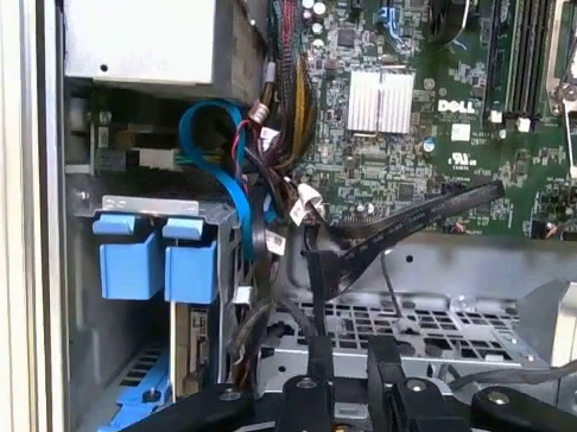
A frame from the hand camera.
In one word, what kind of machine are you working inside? Computer
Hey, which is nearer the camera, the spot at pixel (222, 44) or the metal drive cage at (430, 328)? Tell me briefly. The spot at pixel (222, 44) is in front.
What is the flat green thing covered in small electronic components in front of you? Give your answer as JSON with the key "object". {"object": "motherboard"}
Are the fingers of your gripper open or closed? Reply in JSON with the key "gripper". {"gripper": "open"}
